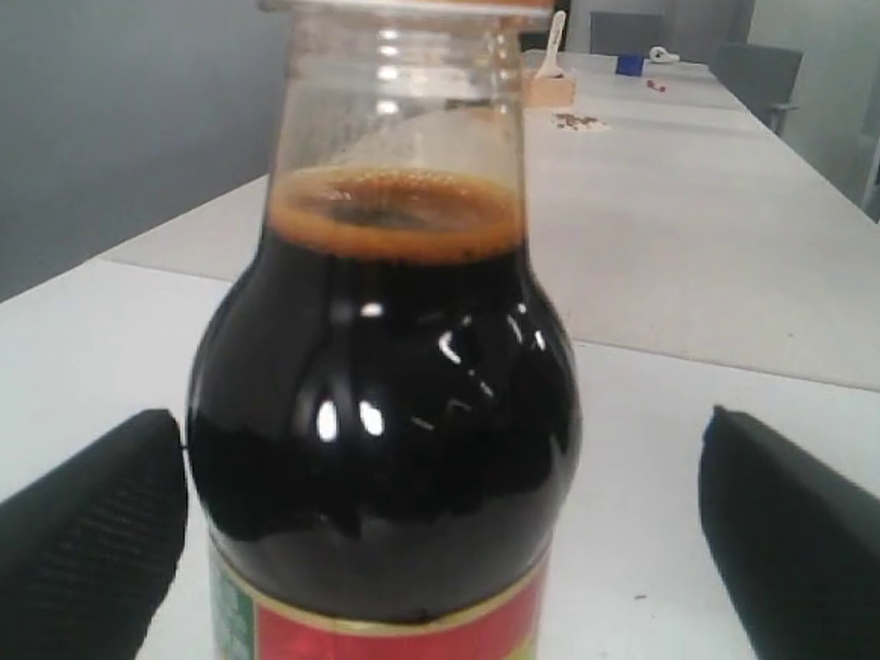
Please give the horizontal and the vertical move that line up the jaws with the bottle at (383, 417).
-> 0.3 inches left and 0.6 inches up
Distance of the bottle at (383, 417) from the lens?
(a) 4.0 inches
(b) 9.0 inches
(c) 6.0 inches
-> a
